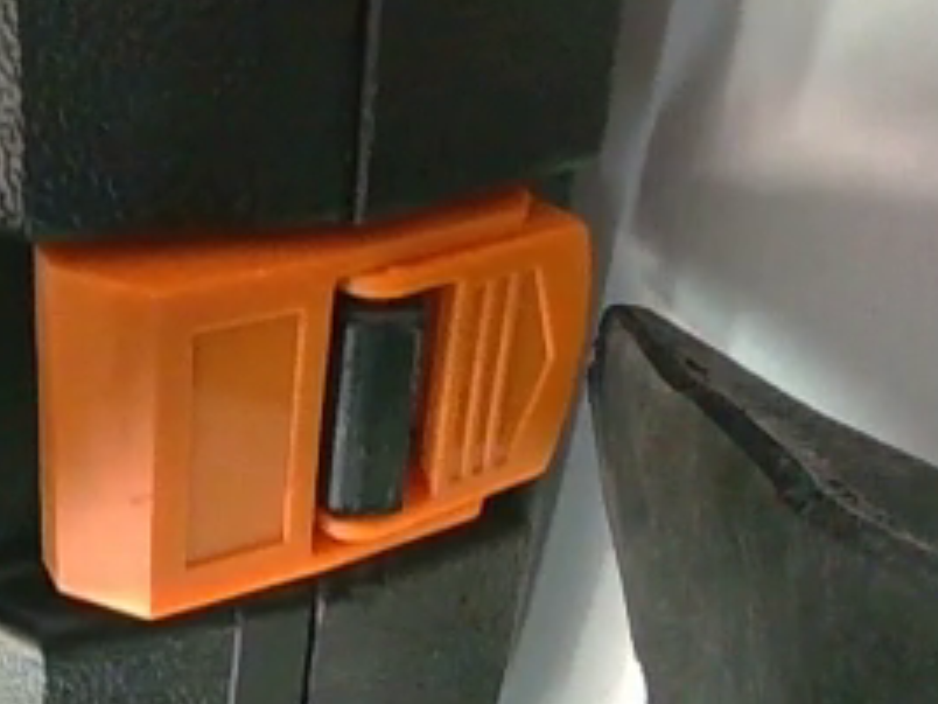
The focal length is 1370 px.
* **est. length of the orange latch @ (180, 352) (m):** 0.055
